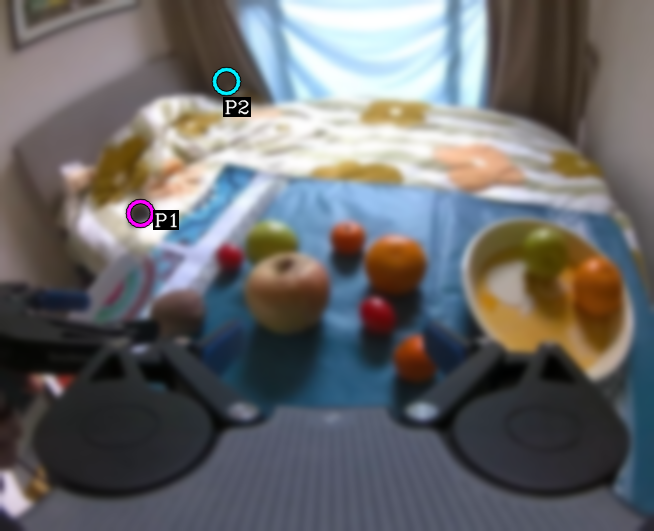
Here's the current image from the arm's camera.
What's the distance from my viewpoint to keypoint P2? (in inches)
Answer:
61.7in.
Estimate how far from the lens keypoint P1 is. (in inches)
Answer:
32.1in.
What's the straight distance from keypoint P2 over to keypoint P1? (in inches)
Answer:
46.7in.
